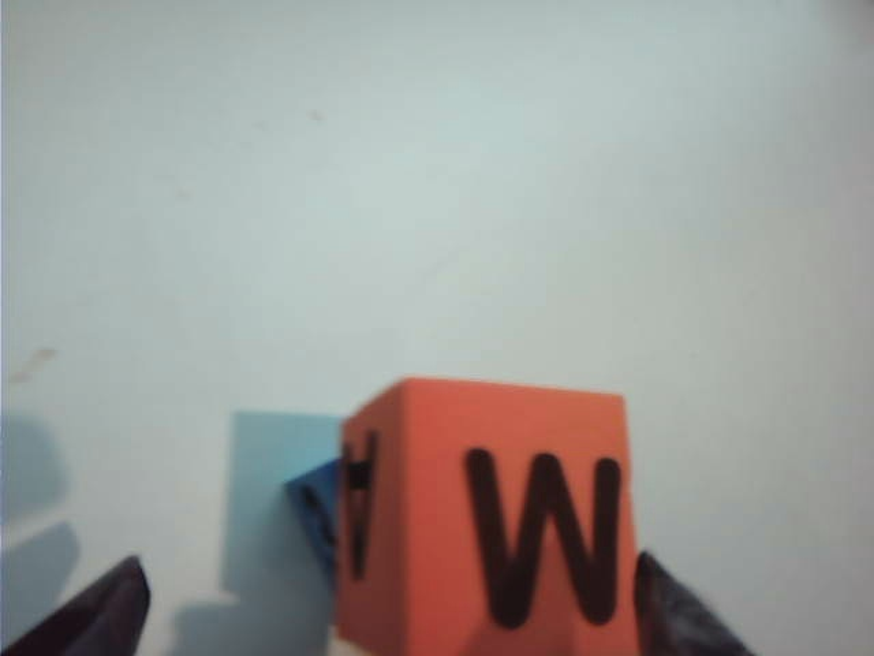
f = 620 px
Prompt: Give me the side offset to the orange block @ column 490, row 535, measured from the fingertips.
Response: Right: 1.7 cm

Prompt: State whether the blue block @ column 317, row 511 appears left or right of the gripper.
Response: Left

Prompt: If we only count the gripper's forward direction, how far is the orange block @ column 490, row 535 from the fingertips?
Response: 1.5 cm

Prompt: Tell me how far into the scene the blue block @ column 317, row 511 sits, measured from the camera.
Response: 17.4 cm

